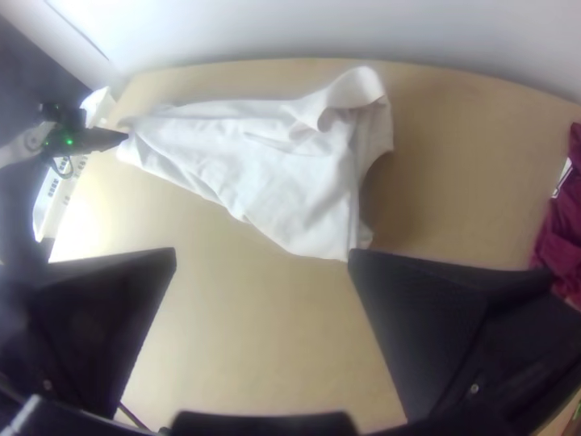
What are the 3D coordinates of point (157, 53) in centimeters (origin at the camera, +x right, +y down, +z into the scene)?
(-44.6, -55.2, 74.1)

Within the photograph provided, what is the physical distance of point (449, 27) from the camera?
365 millimetres

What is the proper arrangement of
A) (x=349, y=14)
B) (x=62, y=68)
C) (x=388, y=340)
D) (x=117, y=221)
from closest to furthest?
(x=388, y=340) < (x=349, y=14) < (x=117, y=221) < (x=62, y=68)

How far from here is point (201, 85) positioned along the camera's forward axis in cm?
54.3

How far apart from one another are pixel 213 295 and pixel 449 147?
0.399 metres

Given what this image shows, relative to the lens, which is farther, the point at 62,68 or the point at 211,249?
the point at 62,68

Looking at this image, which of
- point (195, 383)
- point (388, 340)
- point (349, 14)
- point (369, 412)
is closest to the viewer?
point (388, 340)

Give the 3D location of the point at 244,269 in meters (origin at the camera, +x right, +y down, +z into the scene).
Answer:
(-0.063, 0.073, 0.385)

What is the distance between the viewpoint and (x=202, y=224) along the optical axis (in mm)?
430

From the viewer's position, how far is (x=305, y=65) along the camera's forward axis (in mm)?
459

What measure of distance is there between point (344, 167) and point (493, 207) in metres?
0.214

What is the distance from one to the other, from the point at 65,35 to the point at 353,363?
4.888ft

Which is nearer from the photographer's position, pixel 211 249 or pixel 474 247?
pixel 474 247

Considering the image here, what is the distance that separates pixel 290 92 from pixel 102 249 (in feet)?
1.670

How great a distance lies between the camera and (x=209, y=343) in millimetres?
367

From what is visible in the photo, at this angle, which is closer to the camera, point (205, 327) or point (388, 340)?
point (388, 340)

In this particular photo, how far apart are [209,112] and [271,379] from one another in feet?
1.452

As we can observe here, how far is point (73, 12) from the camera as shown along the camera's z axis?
0.557 meters

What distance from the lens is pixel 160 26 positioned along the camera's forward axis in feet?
1.964

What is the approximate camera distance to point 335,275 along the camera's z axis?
34.3 cm

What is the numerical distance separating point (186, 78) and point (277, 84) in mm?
268

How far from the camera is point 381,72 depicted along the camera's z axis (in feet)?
1.319

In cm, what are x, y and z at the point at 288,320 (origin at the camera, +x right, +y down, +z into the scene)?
(-0.1, 13.3, 34.4)
